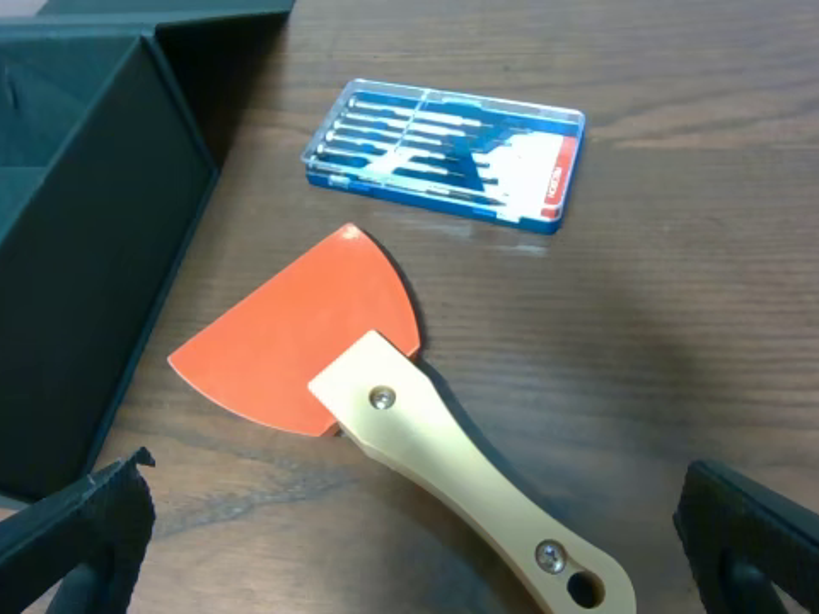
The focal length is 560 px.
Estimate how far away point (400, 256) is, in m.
0.255
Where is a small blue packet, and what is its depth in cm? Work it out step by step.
Position in the image: (449, 152)
Opposite edges: (323, 123), (573, 174)
Size in pixels = √((573 - 323)² + (174 - 123)²) = 255 px
Physical size ≈ 13.0 cm
Distance = focal length × physical size / size in pixels = 560 × 13.0 / 255 = 28.5 cm
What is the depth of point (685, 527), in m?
0.093
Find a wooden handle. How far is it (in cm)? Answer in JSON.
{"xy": [379, 384], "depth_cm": 20.4}
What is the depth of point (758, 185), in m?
0.261
